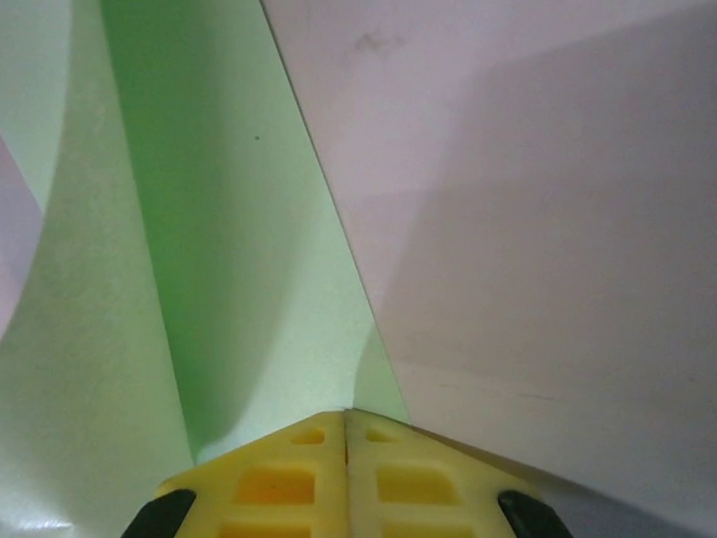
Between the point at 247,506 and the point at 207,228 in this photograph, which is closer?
the point at 247,506

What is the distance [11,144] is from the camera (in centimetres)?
13.1

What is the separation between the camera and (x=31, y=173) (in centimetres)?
13.3

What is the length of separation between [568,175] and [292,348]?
60mm

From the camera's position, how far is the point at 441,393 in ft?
0.245

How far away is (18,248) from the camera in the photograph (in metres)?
0.172

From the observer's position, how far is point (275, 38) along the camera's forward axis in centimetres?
6.2

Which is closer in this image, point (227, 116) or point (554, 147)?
point (554, 147)

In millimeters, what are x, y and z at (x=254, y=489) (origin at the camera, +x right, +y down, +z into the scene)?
(-15, 32, 71)

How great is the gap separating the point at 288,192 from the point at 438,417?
0.138 feet

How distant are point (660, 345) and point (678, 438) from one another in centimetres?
1.2

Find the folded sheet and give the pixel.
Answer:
(232,274)

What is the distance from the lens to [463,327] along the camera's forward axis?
0.218 feet

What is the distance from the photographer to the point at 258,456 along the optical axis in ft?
0.239

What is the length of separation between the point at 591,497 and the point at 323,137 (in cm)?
6.0

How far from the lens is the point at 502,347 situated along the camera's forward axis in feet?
0.210

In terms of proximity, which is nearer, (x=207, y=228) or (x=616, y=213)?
(x=616, y=213)

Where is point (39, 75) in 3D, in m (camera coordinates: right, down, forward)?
(-0.070, -0.043, 0.104)
